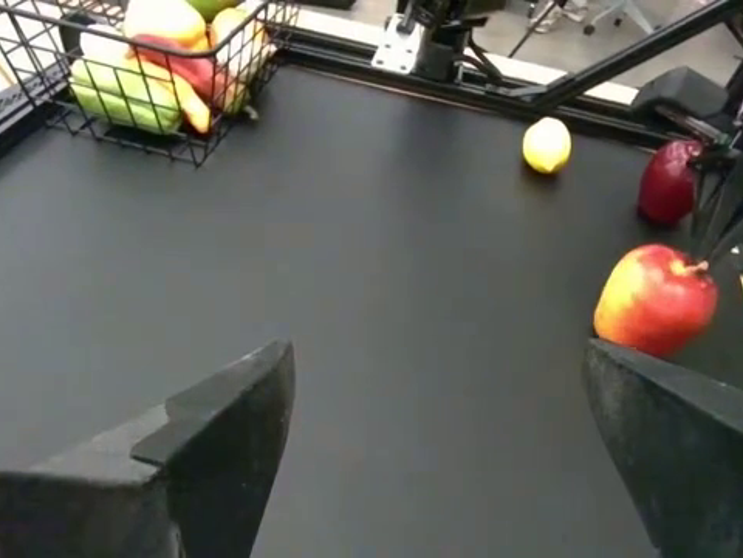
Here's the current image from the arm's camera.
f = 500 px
[request] Please provide the camera-relative position of the lemon as an (x, y, z) triple in inches, using the convention x right, y down, z forward.
[reply] (6.6, -6.2, 21.3)
[request] position of the red apple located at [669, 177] wrt camera, x right, y down, z forward, units inches?
[reply] (10.9, -4.2, 19.5)
